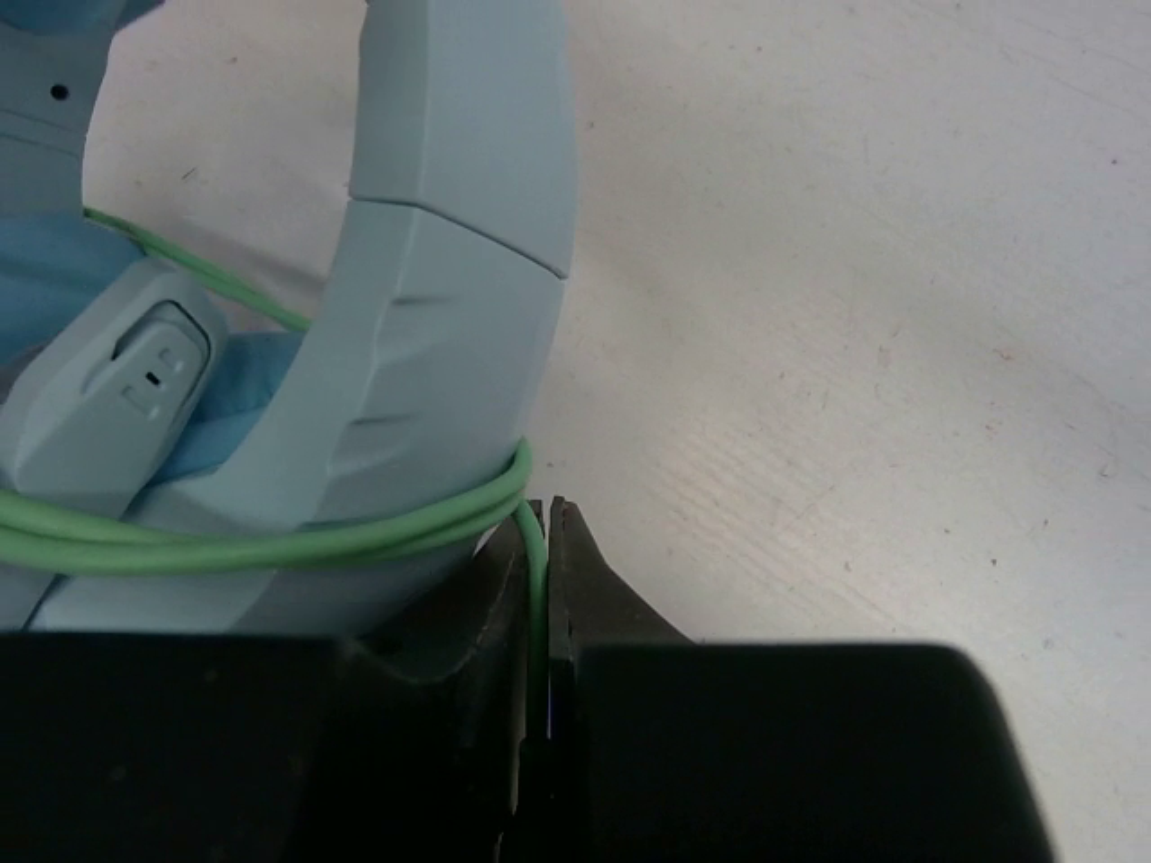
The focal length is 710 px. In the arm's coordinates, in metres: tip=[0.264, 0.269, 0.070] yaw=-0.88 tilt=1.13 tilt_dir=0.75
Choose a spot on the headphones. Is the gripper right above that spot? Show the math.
Headphones: at (450, 270)
Where the gripper would land: (546, 520)
Gap right in the picture ≈ -0.001 m
Gap up in the picture ≈ 0.024 m
Picture right, in the arm's axes = (cos(yaw), sin(yaw)) = (cos(-0.88), sin(-0.88)) = (0.637, -0.771)
Picture up, in the arm's axes = (-sin(yaw), cos(yaw)) = (0.771, 0.637)
Move = gap right × picture right + gap up × picture up = -0.001 × (0.637, -0.771) + 0.024 × (0.771, 0.637) = (0.018, 0.016) m
New position = tip + move = (0.264, 0.269) + (0.018, 0.016) = (0.282, 0.285) m
Distance to move = √(0.018² + 0.016²) = 0.024 m
Lined up (within 0.02 m)? 0.024 ≥ 0.02, so no
